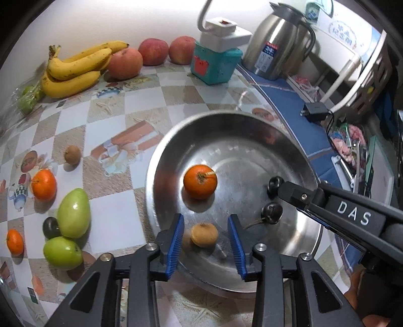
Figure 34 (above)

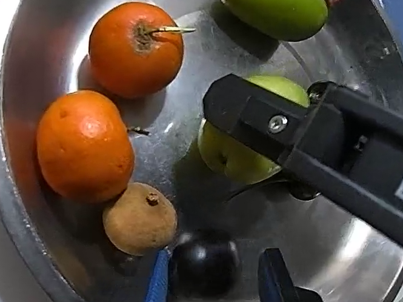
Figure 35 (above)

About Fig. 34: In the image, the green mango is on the left.
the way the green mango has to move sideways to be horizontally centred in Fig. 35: left.
